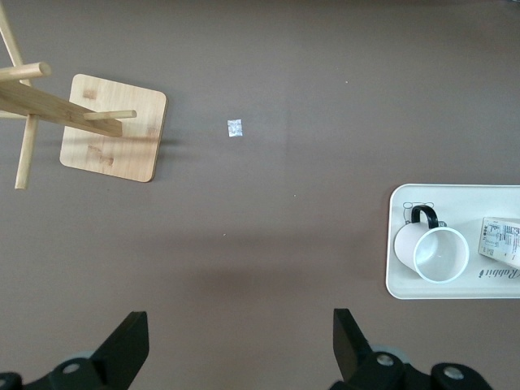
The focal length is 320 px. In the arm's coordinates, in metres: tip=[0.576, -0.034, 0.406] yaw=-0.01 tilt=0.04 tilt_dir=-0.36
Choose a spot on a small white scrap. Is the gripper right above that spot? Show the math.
Small white scrap: pixel (235, 127)
Where the gripper would land: (249, 210)
Error right in the picture ≈ -0.022 m
Error up in the picture ≈ 0.150 m
Picture right, in the arm's axes = (cos(yaw), sin(yaw)) = (cos(-0.01), sin(-0.01)) = (1.000, -0.010)
Picture up, in the arm's axes = (-sin(yaw), cos(yaw)) = (0.010, 1.000)
Move = error right × picture right + error up × picture up = -0.022 × (1.000, -0.010) + 0.150 × (0.010, 1.000) = (-0.020, 0.150) m
Goal = tip + move = (0.576, -0.034) + (-0.020, 0.150) = (0.556, 0.116) m
Distance to move = √((-0.020)² + 0.150²) = 0.151 m
Lined up (within 0.02 m)? 0.151 ≥ 0.02, so no
